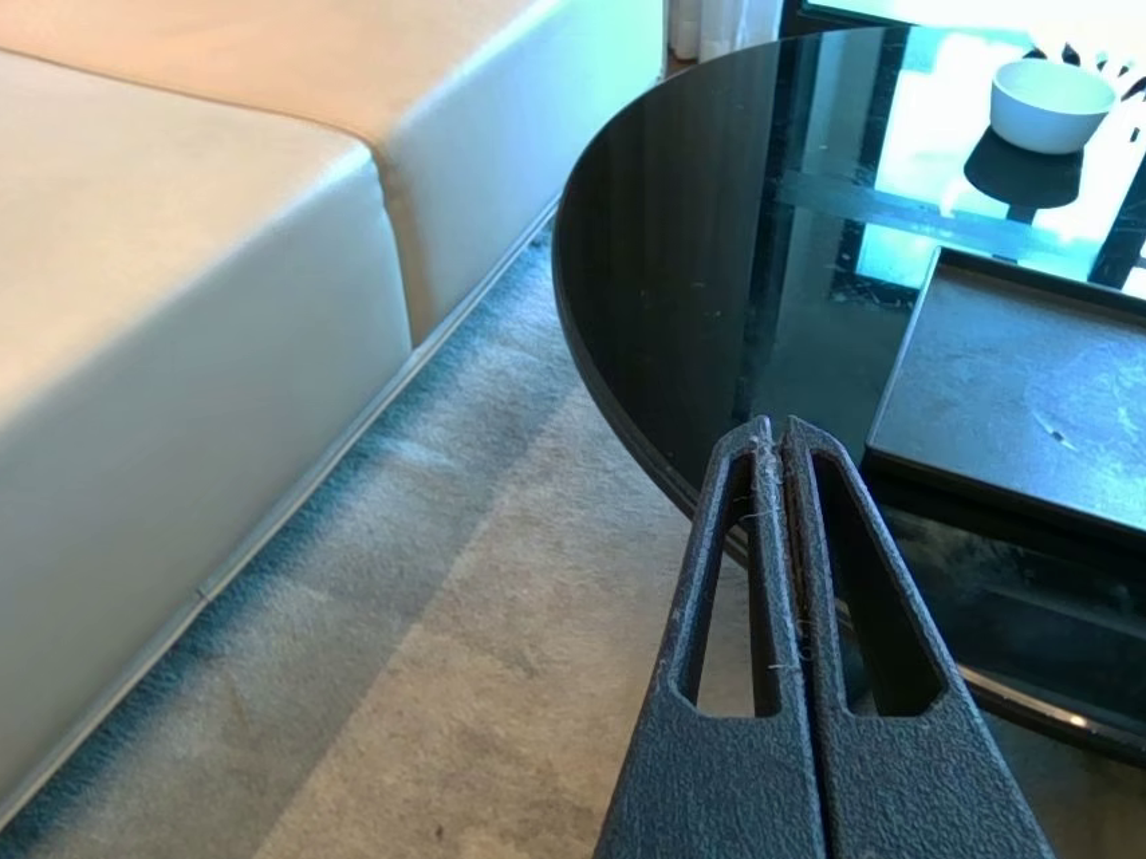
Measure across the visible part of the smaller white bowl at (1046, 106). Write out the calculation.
Real span ≈ 10.1 cm
Opposite edges: (991, 95), (1102, 119)
Apparent span = √((1102 − 991)² + (119 − 95)²) = 114 px
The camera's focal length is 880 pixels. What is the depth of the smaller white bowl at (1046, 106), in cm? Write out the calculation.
Depth = focal length × real span ÷ apparent span = 880 × 10.1 ÷ 114 = 78.0 cm
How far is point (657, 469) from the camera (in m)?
0.52
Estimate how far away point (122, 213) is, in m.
0.68
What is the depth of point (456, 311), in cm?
107.4
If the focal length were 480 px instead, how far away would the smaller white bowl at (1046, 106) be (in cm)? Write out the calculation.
Depth = focal length × real span ÷ apparent span = 480 × 10.1 ÷ 114 = 42.5 cm
